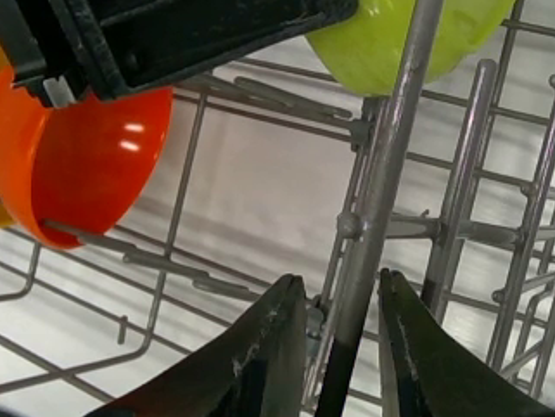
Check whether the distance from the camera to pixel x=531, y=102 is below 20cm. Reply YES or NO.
NO
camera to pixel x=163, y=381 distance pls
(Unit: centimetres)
9.0cm
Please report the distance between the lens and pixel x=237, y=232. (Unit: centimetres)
42.0cm
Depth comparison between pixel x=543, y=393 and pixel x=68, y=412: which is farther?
pixel x=68, y=412
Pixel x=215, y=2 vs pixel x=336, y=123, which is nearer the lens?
pixel x=215, y=2
